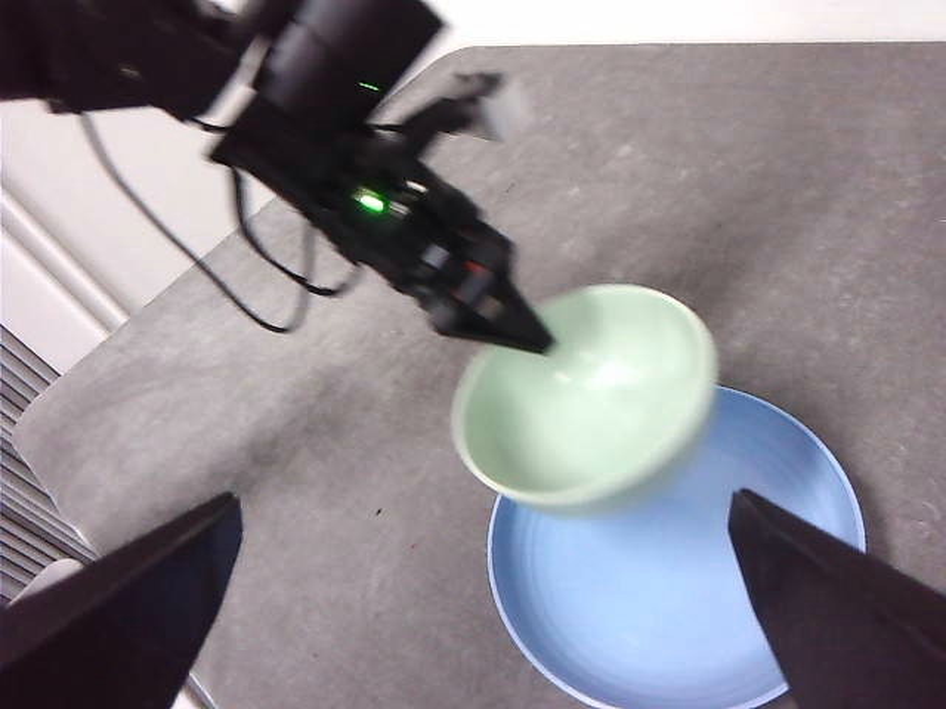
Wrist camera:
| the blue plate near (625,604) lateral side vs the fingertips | right |
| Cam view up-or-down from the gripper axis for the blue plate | down |
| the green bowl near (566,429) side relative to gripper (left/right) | right |
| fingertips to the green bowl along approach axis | 23.5 centimeters |
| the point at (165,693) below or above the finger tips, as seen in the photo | below |
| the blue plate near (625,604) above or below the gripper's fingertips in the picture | below |
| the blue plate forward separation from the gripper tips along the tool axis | 18.4 centimeters |
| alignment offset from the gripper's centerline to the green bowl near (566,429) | right: 4.7 centimeters, down: 10.7 centimeters |
